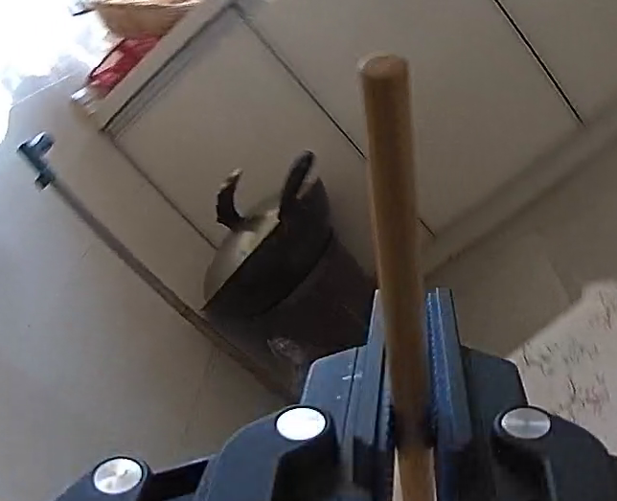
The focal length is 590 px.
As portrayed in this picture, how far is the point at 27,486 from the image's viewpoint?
614 millimetres

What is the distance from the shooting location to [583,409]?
1.457 feet

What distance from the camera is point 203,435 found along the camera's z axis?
0.942m

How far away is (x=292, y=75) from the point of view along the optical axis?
1.122 metres

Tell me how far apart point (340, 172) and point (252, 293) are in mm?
349

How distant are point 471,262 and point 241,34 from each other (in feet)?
2.236

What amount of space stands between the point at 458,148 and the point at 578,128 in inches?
10.34

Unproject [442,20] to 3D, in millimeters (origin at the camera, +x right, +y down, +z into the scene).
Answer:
(248, -436, 1040)

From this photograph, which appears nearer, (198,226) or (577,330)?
(577,330)

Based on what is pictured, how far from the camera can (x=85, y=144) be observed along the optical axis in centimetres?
114.8

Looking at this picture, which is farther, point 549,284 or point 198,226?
point 198,226

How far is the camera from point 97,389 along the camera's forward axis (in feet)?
2.678

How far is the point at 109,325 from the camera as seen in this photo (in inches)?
36.27

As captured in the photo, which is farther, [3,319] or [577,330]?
[3,319]

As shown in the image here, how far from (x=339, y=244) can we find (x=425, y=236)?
25.8cm

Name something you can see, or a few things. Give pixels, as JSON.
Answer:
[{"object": "single chopstick", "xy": [392, 202]}]

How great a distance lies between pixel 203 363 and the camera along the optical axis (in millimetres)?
1060

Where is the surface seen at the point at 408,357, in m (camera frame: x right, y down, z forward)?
(0.014, 0.015, 0.082)
